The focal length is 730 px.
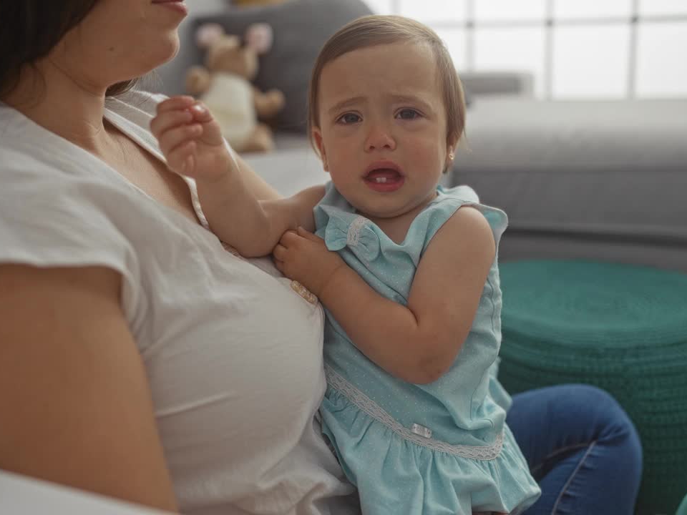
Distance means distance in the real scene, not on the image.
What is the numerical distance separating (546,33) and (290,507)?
13.9 ft

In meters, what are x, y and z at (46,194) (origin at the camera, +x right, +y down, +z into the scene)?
(-0.23, -0.05, 0.57)

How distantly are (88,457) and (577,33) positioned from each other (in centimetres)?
439

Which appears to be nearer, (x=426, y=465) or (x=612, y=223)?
(x=426, y=465)

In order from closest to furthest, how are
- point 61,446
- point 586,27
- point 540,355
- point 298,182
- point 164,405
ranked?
point 61,446
point 164,405
point 540,355
point 298,182
point 586,27

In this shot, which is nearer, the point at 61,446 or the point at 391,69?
the point at 61,446

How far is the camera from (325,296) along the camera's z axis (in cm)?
82

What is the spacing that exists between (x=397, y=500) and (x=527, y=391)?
76cm

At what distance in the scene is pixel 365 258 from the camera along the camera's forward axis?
2.77 ft

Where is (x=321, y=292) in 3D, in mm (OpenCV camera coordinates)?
(-25, 39, 826)

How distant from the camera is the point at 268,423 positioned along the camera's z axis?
0.70 meters

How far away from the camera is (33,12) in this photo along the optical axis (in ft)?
2.04

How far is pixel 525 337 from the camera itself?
1508mm

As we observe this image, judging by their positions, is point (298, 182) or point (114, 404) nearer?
point (114, 404)

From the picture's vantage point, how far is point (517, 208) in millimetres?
2294

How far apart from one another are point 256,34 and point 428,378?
2.16m

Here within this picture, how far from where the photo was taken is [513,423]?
120 cm

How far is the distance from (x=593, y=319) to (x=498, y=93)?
2490 mm

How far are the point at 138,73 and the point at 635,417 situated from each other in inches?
44.7

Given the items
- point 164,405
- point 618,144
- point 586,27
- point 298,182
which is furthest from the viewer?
point 586,27

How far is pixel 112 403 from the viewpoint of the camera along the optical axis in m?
0.56

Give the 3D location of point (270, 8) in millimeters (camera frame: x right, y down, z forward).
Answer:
(-277, -955, 2793)

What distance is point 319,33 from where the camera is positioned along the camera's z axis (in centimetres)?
265
